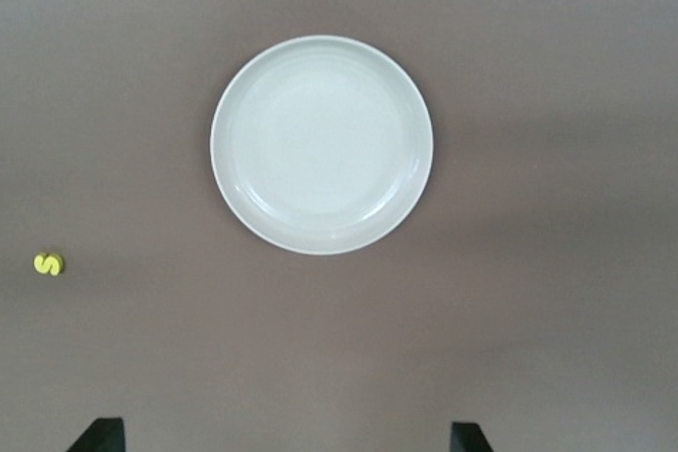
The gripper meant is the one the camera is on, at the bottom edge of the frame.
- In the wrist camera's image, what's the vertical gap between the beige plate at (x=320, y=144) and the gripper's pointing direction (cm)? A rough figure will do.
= 10 up
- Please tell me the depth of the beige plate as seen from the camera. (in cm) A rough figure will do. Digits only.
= 51
